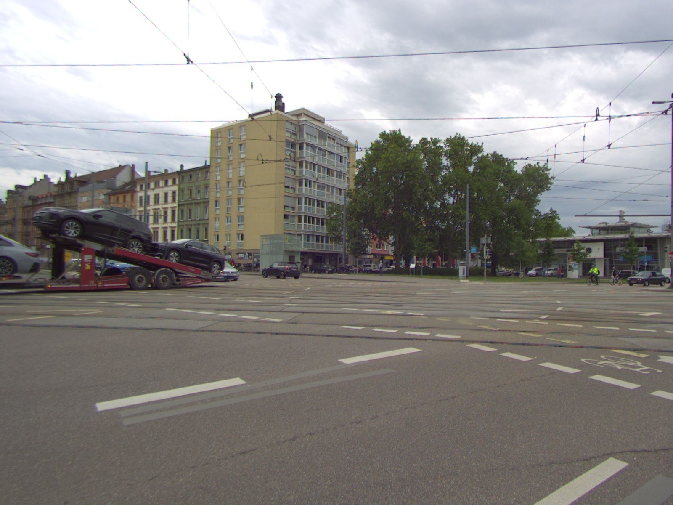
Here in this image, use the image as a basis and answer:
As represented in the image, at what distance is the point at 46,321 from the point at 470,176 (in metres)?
53.9

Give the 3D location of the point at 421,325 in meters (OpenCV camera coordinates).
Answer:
(1.79, 1.48, 8.62)

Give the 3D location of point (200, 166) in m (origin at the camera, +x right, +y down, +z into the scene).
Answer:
(-23.12, -14.17, 71.80)

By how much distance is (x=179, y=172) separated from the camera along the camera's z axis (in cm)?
7584

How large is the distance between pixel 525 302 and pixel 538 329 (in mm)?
6236

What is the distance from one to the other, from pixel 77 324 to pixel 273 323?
382 centimetres

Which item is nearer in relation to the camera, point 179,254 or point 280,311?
point 280,311

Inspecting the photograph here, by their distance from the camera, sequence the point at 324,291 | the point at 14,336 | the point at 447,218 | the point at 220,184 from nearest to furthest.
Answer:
the point at 14,336
the point at 324,291
the point at 447,218
the point at 220,184

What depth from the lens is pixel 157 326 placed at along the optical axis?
8012mm

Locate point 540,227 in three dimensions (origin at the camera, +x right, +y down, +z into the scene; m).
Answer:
(30.27, -3.51, 60.25)

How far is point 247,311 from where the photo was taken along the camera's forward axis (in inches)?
410

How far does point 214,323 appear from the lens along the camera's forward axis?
8435 mm

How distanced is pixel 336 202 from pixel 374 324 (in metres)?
52.2

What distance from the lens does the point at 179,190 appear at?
75.6 m

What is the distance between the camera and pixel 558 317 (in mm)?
10214

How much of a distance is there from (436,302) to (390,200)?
46.3m

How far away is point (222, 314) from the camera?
9846 mm

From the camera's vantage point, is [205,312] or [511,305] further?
[511,305]

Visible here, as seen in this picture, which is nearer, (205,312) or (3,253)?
(205,312)

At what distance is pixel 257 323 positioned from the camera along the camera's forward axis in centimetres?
836

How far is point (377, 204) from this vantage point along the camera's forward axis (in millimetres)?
55281

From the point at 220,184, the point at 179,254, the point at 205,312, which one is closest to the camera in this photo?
the point at 205,312

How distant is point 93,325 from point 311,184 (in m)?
59.7
